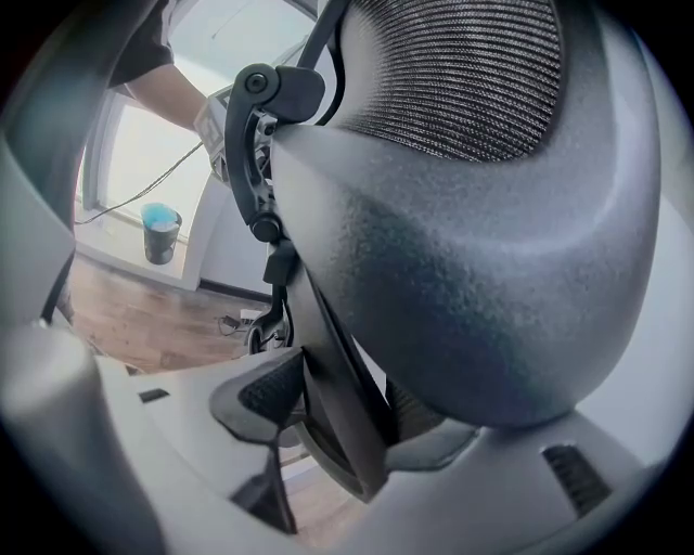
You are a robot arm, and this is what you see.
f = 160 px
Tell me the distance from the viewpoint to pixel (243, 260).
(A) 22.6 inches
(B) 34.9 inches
B
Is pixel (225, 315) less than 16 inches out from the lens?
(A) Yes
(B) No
B
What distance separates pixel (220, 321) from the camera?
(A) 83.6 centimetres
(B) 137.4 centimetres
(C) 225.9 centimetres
A
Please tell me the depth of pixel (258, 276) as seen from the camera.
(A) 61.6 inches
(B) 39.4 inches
B
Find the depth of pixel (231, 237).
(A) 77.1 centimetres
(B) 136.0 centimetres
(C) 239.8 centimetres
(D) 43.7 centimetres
A
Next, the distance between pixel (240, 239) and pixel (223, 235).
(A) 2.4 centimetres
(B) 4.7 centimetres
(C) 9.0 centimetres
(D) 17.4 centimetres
C
